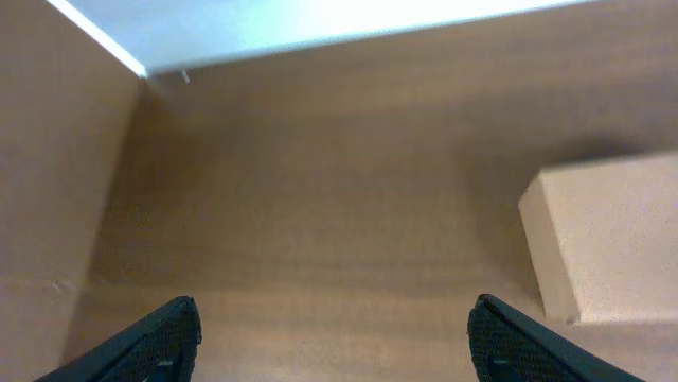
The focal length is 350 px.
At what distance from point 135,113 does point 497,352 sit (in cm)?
75.8

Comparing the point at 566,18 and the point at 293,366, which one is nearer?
the point at 293,366

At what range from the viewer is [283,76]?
1.969 ft

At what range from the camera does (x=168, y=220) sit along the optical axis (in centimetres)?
55.6

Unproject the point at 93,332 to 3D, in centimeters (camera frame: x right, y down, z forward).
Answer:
(-37.5, 21.4, 51.8)

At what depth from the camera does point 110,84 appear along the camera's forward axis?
63.5 cm

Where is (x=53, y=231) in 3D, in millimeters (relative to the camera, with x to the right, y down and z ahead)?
(-439, 61, 521)

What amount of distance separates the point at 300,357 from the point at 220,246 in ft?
0.649

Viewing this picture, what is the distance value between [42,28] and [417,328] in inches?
27.73

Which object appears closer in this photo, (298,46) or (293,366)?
(293,366)

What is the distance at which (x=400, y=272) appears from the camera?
0.433 m

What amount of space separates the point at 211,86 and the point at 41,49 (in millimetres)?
249

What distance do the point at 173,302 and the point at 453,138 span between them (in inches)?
17.77

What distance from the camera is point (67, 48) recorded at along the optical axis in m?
0.564

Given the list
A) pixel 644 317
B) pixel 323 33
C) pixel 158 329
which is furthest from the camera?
pixel 323 33

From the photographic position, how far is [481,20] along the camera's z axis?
536mm

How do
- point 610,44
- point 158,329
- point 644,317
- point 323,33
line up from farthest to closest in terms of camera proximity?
point 323,33, point 610,44, point 644,317, point 158,329

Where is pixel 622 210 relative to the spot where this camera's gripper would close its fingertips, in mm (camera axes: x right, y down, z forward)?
(250, -17, 205)

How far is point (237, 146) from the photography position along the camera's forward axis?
57.1 cm

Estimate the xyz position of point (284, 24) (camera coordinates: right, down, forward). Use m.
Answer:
(-0.094, -0.282, 0.579)

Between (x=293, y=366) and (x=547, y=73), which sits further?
(x=547, y=73)

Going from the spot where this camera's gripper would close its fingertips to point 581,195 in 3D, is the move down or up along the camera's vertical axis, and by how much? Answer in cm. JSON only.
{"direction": "up", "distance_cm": 3.0}

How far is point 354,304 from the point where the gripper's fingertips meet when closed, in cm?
35.5

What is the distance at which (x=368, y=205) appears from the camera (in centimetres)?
47.6

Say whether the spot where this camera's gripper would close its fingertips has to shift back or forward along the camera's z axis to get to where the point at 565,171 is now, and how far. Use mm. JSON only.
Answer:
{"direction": "forward", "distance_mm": 232}

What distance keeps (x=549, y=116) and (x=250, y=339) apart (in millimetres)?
494

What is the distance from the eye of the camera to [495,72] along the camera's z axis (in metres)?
0.497
